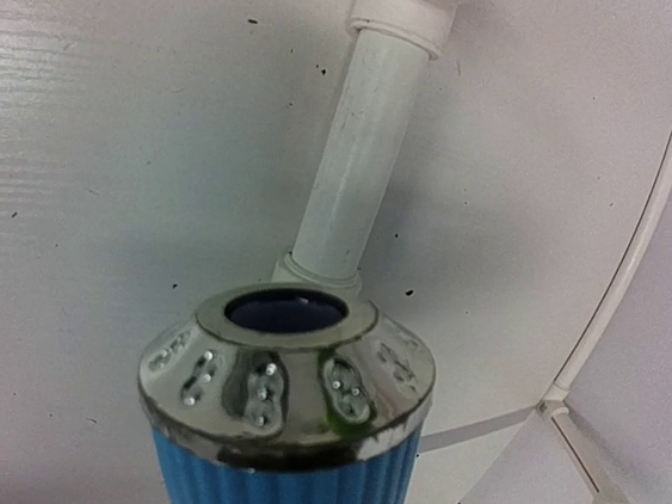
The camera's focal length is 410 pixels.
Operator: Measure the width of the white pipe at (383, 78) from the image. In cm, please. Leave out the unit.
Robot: 2.4
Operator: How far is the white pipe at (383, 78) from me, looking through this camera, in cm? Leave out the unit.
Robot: 12.1
